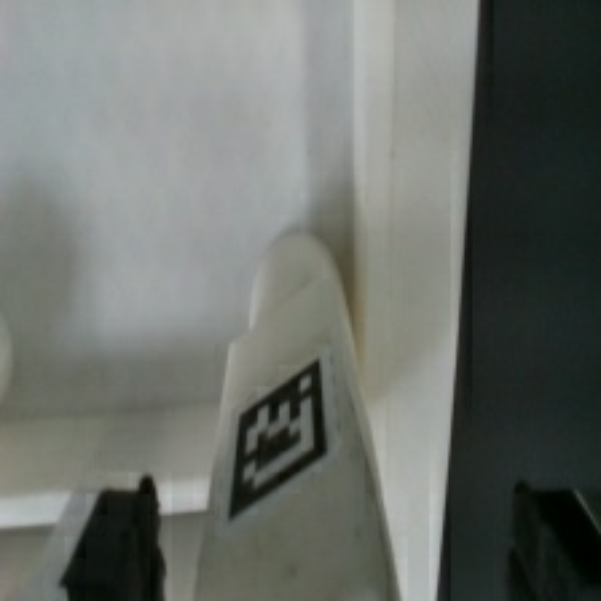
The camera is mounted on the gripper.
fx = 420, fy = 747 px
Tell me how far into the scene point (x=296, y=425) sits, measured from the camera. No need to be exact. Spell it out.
eighty-seven millimetres
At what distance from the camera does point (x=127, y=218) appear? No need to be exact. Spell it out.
one hundred thirty-eight millimetres
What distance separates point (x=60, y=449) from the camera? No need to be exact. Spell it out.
one hundred forty-four millimetres
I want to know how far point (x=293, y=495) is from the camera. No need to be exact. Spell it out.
seventy-six millimetres
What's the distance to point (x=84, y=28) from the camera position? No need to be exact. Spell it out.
one hundred twenty-five millimetres
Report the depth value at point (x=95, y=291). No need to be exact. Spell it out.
one hundred forty-three millimetres
